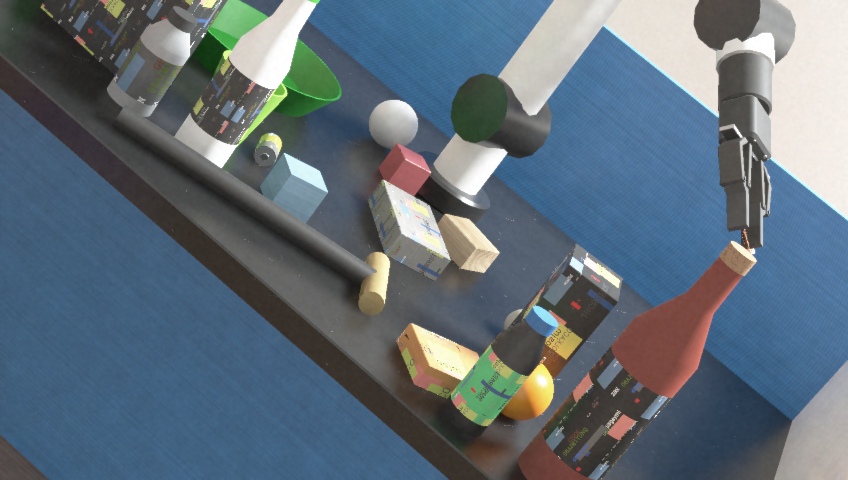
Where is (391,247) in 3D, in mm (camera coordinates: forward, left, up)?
(1707, 37, -9)

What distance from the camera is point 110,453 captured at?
256.4 cm

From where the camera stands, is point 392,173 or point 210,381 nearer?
point 392,173

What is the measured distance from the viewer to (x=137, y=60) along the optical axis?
5.156 feet

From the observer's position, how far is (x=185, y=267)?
2.466 metres

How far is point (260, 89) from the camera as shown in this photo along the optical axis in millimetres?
1544

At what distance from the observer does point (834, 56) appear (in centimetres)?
565.5

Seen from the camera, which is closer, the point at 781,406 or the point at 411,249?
the point at 411,249

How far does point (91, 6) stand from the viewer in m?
1.647

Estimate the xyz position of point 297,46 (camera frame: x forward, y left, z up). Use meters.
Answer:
(2.037, 0.172, 0.263)

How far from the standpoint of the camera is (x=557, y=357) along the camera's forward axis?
1.569 m

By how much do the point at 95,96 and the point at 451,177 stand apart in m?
0.559

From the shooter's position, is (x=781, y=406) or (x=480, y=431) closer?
(x=480, y=431)

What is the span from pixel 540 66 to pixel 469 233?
242 millimetres

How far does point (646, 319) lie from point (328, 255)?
0.350m

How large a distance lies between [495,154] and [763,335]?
526 millimetres

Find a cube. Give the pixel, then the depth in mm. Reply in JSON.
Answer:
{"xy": [295, 187], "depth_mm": 1601}

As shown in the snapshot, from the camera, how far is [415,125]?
2.021 m
